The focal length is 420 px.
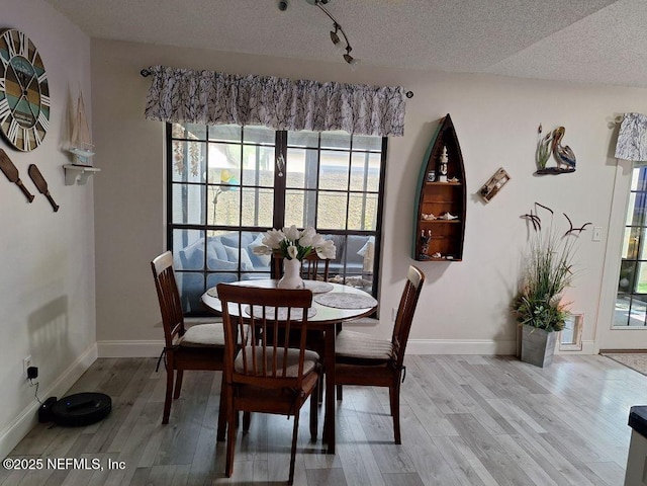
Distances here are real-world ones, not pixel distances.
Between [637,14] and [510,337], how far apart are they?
8.40ft

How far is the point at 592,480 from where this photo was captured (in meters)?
2.06

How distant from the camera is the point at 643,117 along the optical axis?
3.59 m

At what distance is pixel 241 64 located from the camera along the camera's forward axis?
3.15 meters

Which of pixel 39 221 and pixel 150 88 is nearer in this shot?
pixel 39 221

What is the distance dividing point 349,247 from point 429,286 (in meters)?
0.77

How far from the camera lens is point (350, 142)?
341cm

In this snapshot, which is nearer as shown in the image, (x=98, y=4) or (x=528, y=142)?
(x=98, y=4)

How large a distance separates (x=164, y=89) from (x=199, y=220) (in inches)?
39.1

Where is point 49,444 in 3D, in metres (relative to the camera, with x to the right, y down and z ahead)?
(-1.42, 1.04, 2.15)

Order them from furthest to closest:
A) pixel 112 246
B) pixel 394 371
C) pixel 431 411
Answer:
1. pixel 112 246
2. pixel 431 411
3. pixel 394 371

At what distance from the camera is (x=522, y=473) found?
210 cm

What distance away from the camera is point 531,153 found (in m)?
3.55

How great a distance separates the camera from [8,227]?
2031 mm

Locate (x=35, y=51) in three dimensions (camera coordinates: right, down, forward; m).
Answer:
(-1.54, -1.03, 2.23)

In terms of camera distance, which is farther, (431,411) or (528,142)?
(528,142)

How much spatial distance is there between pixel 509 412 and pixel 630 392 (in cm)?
115

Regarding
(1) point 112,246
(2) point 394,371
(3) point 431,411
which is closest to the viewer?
(2) point 394,371

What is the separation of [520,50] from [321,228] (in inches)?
74.8

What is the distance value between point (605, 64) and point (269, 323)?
3047 mm

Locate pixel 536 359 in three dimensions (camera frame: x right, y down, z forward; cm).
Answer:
(179, 98, 350)

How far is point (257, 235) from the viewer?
11.2 ft

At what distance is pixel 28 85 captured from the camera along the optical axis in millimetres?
2162
